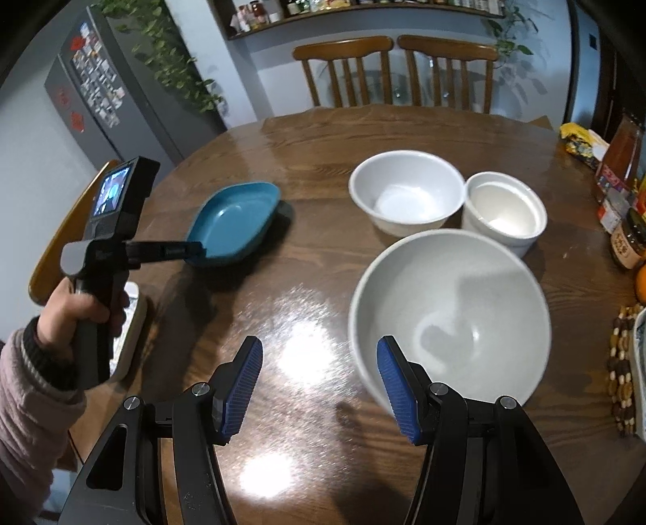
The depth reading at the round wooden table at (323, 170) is 34.2 centimeters.
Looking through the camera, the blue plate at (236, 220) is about 31.8 centimeters away.
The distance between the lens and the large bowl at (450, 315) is 18.4 centimeters.
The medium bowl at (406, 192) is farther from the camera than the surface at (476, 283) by 10.4 centimeters.
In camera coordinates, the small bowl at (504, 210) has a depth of 19.1 centimeters.
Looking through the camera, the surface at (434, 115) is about 38.4 centimeters away.
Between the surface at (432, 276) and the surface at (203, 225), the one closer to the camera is the surface at (432, 276).
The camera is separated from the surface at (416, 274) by 18.6 centimeters.
